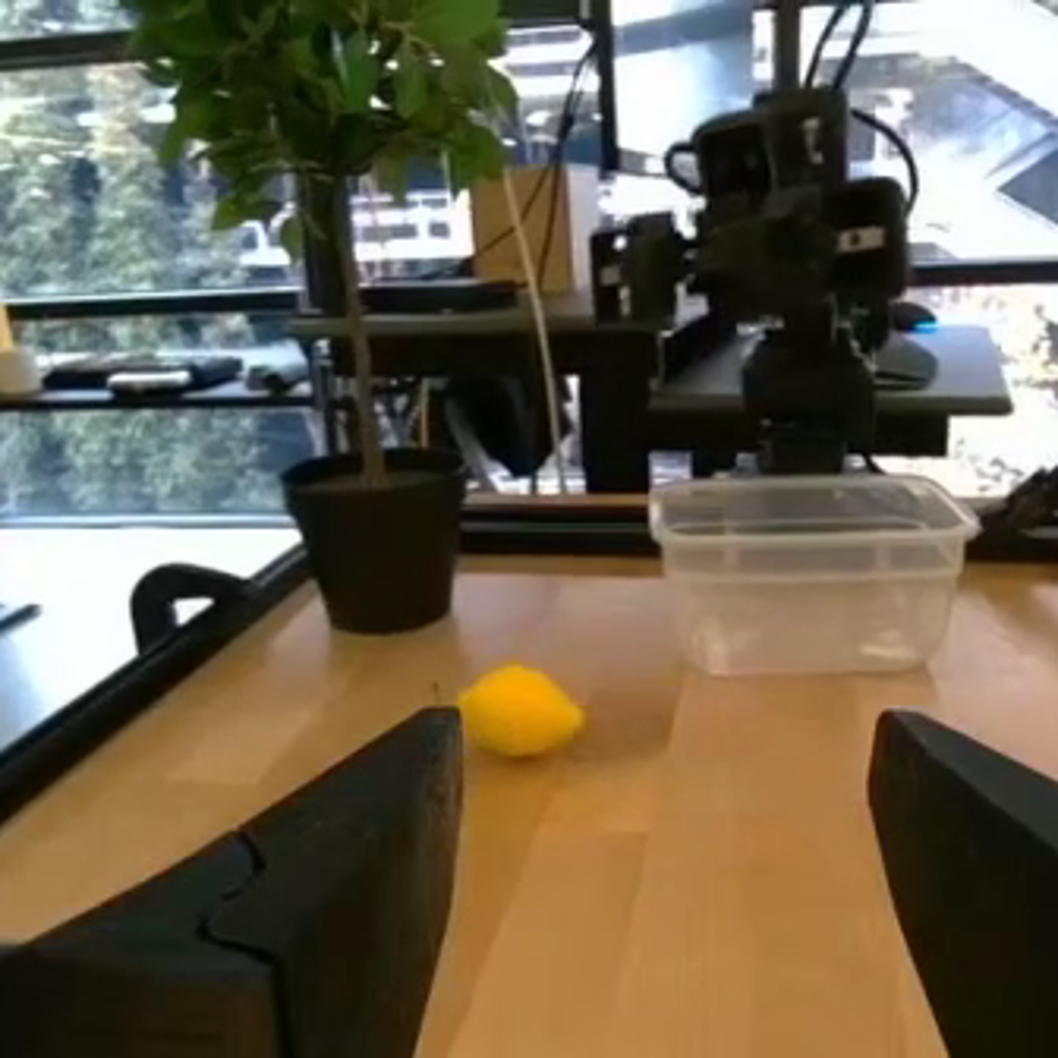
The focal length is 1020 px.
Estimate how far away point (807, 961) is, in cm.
34.8
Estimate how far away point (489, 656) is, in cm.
60.7
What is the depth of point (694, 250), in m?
0.584
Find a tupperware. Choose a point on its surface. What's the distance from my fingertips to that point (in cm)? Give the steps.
Where the fingertips would meet: at (676, 754), depth ≈ 11.0 cm
Tupperware: at (807, 568), depth ≈ 52.5 cm
Ahead = object depth − fingertip depth = 52.5 − 11.0 = 41.5 cm
Right of the fingertips ≈ 10.6 cm
Down from the fingertips ≈ -2.3 cm
Total distance = √(ahead² + right² + down²) = √(41.5² + 10.6² + (-2.3)²) = 42.9 cm
